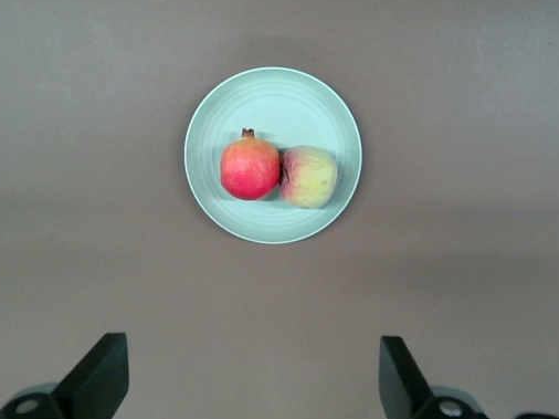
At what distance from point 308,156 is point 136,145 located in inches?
9.26

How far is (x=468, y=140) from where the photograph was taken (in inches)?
21.76

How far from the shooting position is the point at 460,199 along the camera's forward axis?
1.871 ft

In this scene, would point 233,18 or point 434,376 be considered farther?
point 434,376

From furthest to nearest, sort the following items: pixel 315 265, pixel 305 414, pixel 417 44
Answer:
pixel 305 414, pixel 315 265, pixel 417 44

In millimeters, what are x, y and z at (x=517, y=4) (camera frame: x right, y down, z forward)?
(297, -255, 514)

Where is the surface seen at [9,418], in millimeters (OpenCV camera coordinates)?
(-65, 50, 105)

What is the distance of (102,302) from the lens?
0.621m

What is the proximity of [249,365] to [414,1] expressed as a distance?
54.4cm

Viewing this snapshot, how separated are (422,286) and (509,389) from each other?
211mm

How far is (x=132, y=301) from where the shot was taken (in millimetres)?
619

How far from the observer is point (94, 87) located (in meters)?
0.553

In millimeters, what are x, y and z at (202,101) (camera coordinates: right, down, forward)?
(-94, -133, 521)

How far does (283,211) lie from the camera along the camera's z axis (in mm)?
574

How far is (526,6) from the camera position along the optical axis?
0.514m

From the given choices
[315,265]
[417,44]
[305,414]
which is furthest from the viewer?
[305,414]

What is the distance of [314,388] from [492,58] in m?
0.518

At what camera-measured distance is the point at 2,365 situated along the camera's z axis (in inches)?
25.51

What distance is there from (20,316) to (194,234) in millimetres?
289

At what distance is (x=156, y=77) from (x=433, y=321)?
50.5 centimetres

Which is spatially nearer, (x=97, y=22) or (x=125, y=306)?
(x=97, y=22)

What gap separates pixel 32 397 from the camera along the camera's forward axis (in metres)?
0.115

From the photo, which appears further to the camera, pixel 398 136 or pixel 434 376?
pixel 434 376
